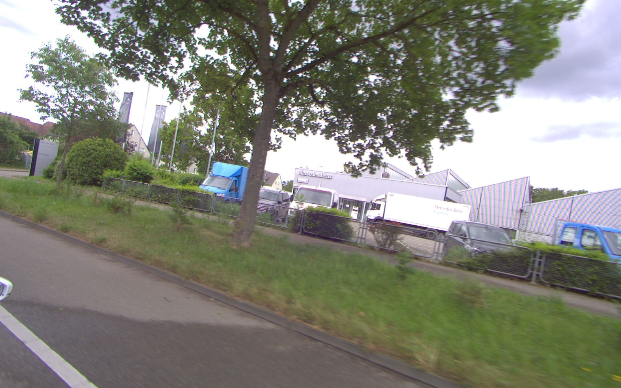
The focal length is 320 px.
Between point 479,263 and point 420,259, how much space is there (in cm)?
166

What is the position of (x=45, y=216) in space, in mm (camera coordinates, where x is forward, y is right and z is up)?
(8101, -6762, -339)

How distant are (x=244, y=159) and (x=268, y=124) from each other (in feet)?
71.5

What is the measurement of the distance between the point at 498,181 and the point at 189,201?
37756 mm

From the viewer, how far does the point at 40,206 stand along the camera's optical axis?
929cm

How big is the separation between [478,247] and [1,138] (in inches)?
1886

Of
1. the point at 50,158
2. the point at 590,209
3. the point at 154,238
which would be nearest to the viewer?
the point at 154,238

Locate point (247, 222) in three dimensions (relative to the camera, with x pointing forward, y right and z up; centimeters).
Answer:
(731, -146, -43)

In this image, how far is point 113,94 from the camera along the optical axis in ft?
42.8

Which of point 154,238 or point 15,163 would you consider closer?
point 154,238

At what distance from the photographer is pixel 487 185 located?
1585 inches

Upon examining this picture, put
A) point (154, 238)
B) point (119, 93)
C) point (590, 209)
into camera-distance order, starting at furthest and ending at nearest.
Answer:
point (590, 209)
point (119, 93)
point (154, 238)

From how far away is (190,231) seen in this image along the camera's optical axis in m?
8.01

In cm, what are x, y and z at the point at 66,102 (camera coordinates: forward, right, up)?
(1088, -837, 327)

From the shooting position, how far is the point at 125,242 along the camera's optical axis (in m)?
6.37

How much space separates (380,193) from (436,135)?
32.2m

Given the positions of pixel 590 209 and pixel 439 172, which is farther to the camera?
pixel 439 172

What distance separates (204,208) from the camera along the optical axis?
15494 millimetres

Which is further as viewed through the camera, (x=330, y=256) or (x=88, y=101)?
(x=88, y=101)

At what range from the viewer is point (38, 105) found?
11835 mm

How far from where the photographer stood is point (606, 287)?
7760 mm

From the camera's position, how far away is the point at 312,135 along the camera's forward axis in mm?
10784

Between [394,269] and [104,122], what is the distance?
11.9 m
